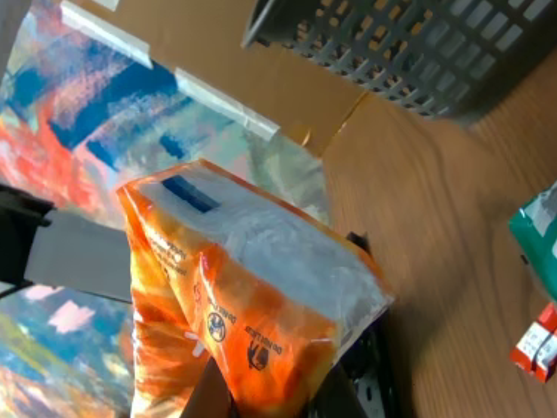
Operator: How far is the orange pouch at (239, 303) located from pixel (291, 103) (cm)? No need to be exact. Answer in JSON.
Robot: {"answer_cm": 91}
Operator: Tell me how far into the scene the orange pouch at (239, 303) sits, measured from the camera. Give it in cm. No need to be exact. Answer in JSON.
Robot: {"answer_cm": 7}
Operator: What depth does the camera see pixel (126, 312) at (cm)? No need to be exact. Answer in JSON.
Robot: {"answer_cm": 132}
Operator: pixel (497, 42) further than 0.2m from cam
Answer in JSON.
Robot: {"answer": true}
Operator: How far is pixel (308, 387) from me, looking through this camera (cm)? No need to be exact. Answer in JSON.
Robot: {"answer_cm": 7}
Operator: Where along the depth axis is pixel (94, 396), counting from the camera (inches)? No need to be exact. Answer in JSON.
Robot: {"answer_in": 59}
